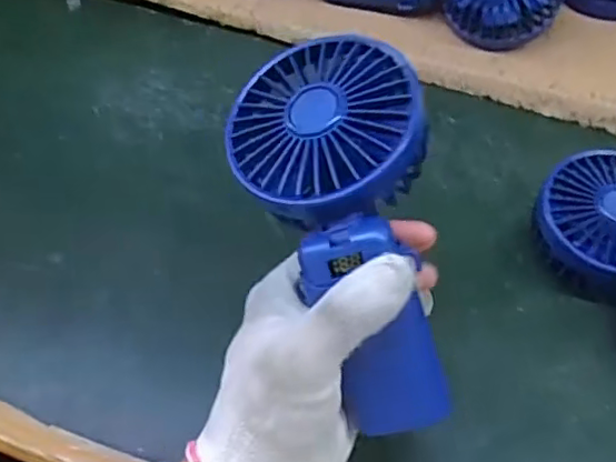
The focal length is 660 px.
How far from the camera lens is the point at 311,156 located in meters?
0.275

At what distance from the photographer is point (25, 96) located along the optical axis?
0.514 metres

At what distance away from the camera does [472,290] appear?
1.365 ft

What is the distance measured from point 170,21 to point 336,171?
13.72 inches

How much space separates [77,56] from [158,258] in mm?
215

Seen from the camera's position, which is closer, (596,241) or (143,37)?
(596,241)

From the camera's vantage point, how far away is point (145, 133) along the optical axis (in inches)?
19.14

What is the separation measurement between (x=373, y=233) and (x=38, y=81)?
37.4 cm

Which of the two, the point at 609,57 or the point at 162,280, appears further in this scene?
the point at 609,57

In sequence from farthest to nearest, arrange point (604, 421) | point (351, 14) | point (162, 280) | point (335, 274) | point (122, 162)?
1. point (351, 14)
2. point (122, 162)
3. point (162, 280)
4. point (604, 421)
5. point (335, 274)

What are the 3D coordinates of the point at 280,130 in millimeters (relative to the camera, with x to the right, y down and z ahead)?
(-12, -44, 288)

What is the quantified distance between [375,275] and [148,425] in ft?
0.618

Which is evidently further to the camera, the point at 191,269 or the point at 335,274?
the point at 191,269

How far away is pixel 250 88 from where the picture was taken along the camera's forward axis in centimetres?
30.7

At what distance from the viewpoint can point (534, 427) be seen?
36.4 centimetres

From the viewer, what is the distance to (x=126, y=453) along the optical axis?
0.357 meters

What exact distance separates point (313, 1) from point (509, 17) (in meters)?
0.160

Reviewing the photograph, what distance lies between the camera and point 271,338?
262 millimetres

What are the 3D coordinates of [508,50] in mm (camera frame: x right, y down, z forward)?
(153, -138, 500)

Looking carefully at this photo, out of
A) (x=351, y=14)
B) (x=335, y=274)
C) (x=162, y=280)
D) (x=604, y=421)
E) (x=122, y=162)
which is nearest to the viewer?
(x=335, y=274)

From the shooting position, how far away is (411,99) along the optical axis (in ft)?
0.898

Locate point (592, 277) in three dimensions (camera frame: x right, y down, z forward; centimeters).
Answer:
(17.2, 2.8, 39.9)

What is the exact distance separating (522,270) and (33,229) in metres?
0.321
